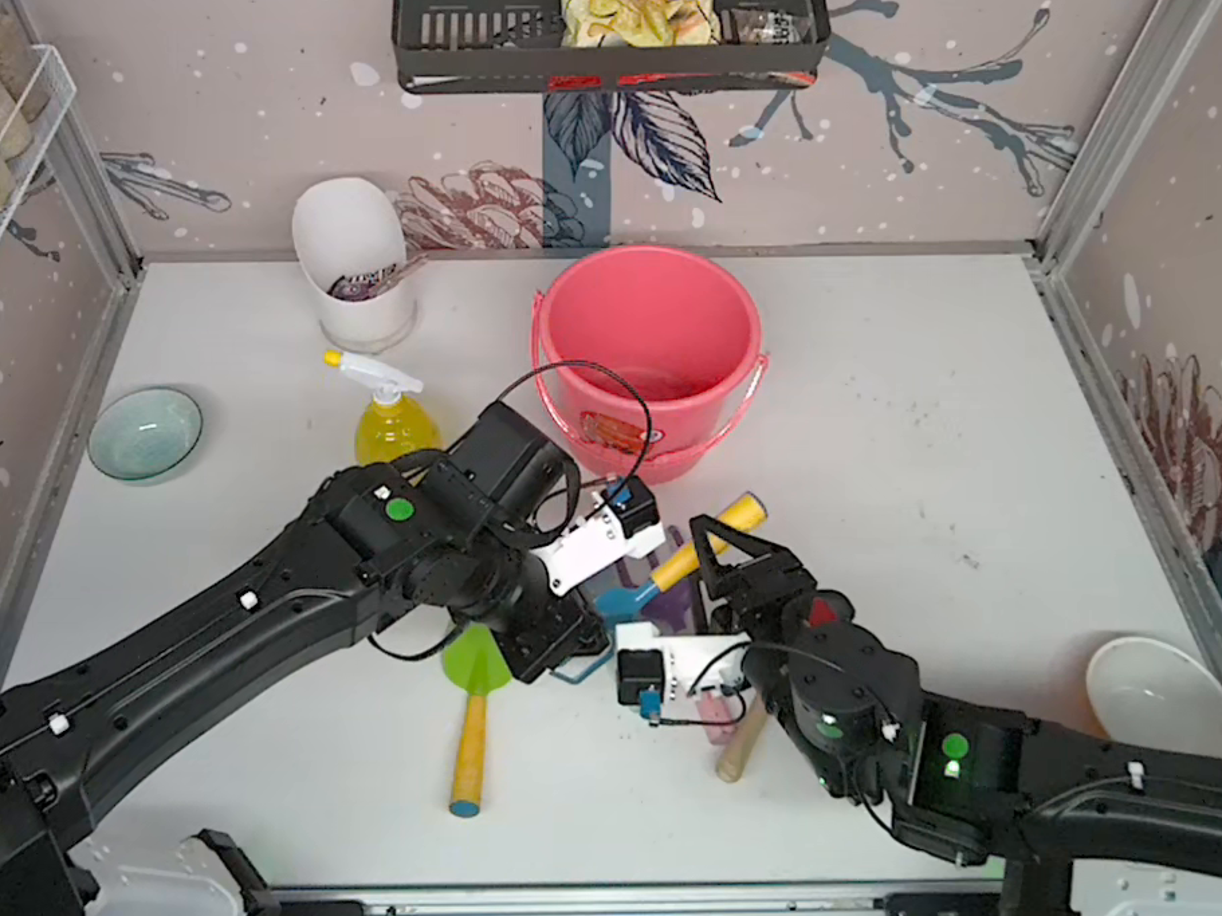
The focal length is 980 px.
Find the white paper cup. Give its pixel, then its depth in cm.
(345, 227), 108.1 cm
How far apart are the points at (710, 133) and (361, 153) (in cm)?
42.2
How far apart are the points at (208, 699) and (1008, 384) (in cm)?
96.1
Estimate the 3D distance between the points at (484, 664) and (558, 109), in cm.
62.5
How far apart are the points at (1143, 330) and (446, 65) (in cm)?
84.5
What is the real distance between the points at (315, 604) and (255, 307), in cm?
76.0
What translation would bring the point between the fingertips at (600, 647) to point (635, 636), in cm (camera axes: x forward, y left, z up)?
-6.3, -2.0, 2.8
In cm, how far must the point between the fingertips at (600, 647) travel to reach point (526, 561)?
13.2
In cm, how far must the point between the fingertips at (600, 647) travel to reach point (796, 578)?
16.3
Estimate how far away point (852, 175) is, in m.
1.222
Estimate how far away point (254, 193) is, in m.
1.213
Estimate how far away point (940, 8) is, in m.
1.057
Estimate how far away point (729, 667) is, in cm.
68.5
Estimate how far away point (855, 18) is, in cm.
105.4
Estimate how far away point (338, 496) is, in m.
0.544
